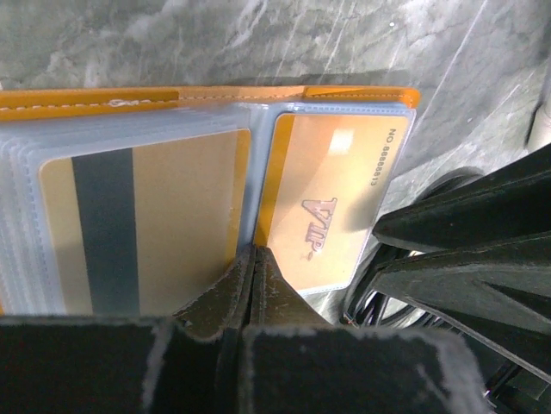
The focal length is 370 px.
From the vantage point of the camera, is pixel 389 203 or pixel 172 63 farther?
pixel 389 203

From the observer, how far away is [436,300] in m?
0.142

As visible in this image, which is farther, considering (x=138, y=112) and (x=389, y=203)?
(x=389, y=203)

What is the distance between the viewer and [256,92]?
0.115 m

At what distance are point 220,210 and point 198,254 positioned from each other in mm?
15

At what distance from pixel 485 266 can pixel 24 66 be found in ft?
0.461

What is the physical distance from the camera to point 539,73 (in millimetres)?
233

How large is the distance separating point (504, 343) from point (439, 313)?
25mm

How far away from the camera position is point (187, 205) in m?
0.102

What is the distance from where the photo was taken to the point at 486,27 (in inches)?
6.77

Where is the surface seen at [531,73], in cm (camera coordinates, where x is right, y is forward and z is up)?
(15.7, 22.7, 8.1)

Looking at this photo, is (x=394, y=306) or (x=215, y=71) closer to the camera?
(x=215, y=71)

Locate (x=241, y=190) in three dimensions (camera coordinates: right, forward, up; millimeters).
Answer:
(-10, 113, 5)

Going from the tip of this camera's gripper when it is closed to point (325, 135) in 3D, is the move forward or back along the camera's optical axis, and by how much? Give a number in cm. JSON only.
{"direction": "back", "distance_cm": 1.9}

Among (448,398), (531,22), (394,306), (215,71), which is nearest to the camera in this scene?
(448,398)

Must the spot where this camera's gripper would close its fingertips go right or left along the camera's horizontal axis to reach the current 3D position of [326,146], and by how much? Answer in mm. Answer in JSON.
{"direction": "right", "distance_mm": 25}

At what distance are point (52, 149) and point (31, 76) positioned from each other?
0.019m

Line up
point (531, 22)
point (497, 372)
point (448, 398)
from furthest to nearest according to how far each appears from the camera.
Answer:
point (497, 372) > point (531, 22) > point (448, 398)

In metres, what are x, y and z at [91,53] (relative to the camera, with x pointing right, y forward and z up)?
(-0.042, 0.084, 0.035)

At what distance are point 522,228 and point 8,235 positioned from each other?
0.175 meters

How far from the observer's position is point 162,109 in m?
0.098

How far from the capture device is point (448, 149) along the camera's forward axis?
0.213 meters

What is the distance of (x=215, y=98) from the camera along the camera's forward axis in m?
0.108

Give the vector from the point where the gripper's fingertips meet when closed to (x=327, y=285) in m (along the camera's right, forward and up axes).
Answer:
(0.033, 0.033, -0.020)

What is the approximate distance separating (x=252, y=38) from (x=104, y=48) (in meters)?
0.041

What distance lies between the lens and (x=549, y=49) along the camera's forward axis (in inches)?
8.82

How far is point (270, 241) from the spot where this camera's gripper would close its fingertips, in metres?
0.007
